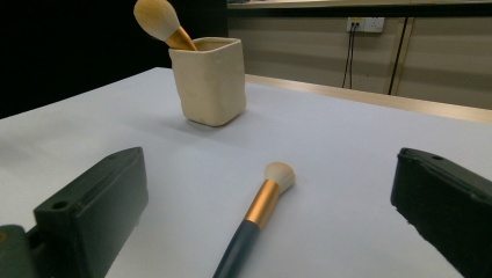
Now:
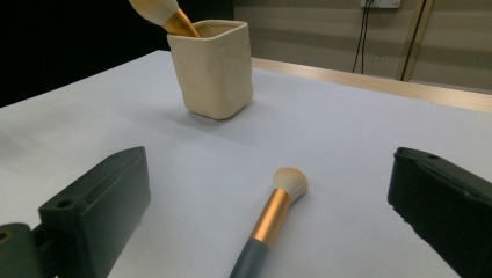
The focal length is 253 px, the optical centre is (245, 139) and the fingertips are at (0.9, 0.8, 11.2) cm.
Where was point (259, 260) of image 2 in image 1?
[251, 240]
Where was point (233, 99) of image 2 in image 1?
[228, 107]
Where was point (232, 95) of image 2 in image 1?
[227, 104]
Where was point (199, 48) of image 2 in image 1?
[197, 60]
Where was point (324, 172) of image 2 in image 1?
[311, 168]
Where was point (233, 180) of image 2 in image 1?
[228, 176]
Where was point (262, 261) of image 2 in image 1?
[254, 242]
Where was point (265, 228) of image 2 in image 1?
[256, 212]
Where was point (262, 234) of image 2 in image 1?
[254, 217]
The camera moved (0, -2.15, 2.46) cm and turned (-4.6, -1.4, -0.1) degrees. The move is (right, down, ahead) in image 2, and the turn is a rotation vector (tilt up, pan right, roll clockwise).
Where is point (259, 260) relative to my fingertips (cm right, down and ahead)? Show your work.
Match in image 1: (251, 240)
Lens distortion: small
Without the rotation = (251, 240) rotated by (4.6, 1.4, 0.1) degrees = (257, 217)
Disparity in y = 217 - 260 = -43 px
Pixels from centre = 217 - 139 = 78 px
Depth = (focal length * move down - pixels from centre * move ahead) / disparity = (253 * (-2.15) - 78 * 2.46) / (-43) = (-543.95 - 191.88) / (-43) = -735.83 / (-43) = 17.1 cm
Right of the camera = (x - centre x) * depth / focal length = (259 - 245) * 17.1 / 253 = 0.9 cm
Down from the camera = (y - centre y) * depth / focal length = (260 - 139) * 17.1 / 253 = 8.2 cm
From the fingertips = (right, down, depth) - fingertips = (0.9, 8.2, 17.1) - (0.9, 0.8, 11.2) = (0.0, 7.4, 5.9) cm
Would closing now pinch that exact spot? no
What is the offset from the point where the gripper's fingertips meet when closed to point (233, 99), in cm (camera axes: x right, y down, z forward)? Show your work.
Match in image 1: (228, 107)
Lens distortion: small
Without the rotation = (228, 107) rotated by (4.6, 1.4, 0.1) degrees = (234, 86)
Disparity in y = 86 - 99 = -13 px
Pixels from centre = 86 - 139 = -53 px
Depth = (focal length * move down - pixels from centre * move ahead) / disparity = (253 * (-2.15) - (-53) * 2.46) / (-13) = (-543.95 - (-130.38)) / (-13) = -413.57 / (-13) = 31.8 cm
Right of the camera = (x - centre x) * depth / focal length = (233 - 245) * 31.8 / 253 = -1.5 cm
Down from the camera = (y - centre y) * depth / focal length = (99 - 139) * 31.8 / 253 = -5.0 cm
From the fingertips = (right, down, depth) - fingertips = (-1.5, -5.0, 31.8) - (0.9, 0.8, 11.2) = (-2.4, -5.8, 20.6) cm
Would closing now pinch that exact spot? no
